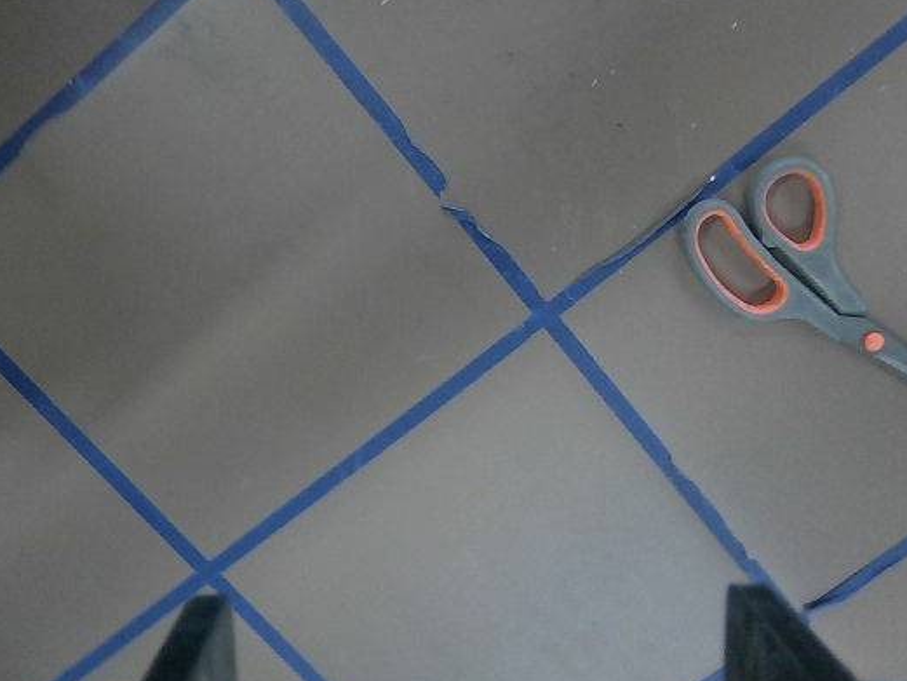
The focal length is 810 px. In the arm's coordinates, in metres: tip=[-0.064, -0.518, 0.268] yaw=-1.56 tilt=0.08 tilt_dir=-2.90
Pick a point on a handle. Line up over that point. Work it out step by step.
Handle: pixel (806, 251)
Going straight down, the gripper lands at: (430, 329)
Offset right in the picture ≈ 0.190 m
Offset up in the picture ≈ 0.038 m
Picture right, in the arm's axes = (cos(yaw), sin(yaw)) = (cos(-1.56), sin(-1.56)) = (0.011, -1.000)
Picture up, in the arm's axes = (-sin(yaw), cos(yaw)) = (1.000, 0.011)
Move = offset right · picture right + offset up · picture up = 0.190 · (0.011, -1.000) + 0.038 · (1.000, 0.011) = (0.040, -0.190) m
Goal = tip + move = (-0.064, -0.518) + (0.040, -0.190) = (-0.024, -0.708) m
Length of the move = √(0.040² + (-0.190)²) = 0.194 m
Lined up before the move (within 0.02 m)? 0.194 ≥ 0.02, so no
